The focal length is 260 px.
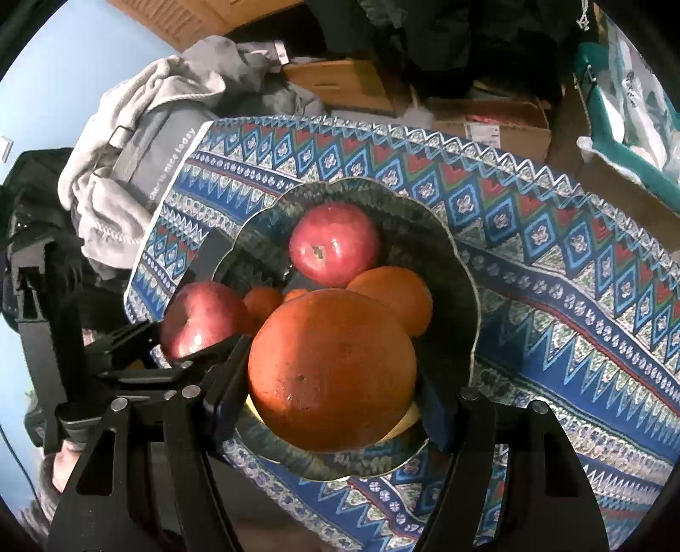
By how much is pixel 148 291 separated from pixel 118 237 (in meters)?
0.123

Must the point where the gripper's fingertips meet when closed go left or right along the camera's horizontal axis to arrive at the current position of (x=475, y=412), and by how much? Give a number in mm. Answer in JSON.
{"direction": "right", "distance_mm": 43}

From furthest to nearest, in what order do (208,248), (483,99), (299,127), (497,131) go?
(483,99) → (497,131) → (208,248) → (299,127)

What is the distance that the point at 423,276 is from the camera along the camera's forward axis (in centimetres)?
17.7

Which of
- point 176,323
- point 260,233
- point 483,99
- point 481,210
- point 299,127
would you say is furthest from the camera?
point 483,99

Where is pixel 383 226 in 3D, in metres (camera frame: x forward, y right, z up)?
(0.191, 0.040, 0.036)

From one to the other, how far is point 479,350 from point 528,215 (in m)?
0.114

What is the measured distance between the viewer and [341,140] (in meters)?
0.250

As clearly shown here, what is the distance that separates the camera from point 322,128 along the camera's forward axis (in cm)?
26.4

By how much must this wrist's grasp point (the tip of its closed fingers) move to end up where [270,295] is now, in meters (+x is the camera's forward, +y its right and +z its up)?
(0.106, -0.054, 0.018)

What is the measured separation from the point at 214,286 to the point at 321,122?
0.221m

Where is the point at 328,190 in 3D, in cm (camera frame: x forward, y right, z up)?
(21.1, -0.1, 7.1)

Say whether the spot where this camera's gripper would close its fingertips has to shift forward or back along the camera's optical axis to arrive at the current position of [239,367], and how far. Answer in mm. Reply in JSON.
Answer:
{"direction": "back", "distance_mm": 40}

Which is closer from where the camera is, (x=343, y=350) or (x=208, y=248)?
(x=343, y=350)

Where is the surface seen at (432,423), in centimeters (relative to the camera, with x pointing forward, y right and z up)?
(7.2, 3.4, -4.9)

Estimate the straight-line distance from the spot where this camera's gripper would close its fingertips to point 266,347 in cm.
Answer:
5.1

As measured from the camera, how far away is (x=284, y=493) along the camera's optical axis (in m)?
0.192

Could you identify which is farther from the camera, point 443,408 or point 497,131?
point 497,131

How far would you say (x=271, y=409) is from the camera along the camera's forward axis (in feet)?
0.251

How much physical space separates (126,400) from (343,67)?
29.62 inches

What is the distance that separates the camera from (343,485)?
0.183 m

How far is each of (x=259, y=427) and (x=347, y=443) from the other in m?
0.159

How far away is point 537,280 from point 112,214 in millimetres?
589

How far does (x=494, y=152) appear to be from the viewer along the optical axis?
0.175 metres

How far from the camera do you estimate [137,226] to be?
0.391m

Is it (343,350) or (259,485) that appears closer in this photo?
(343,350)

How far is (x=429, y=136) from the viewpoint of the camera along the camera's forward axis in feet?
0.678
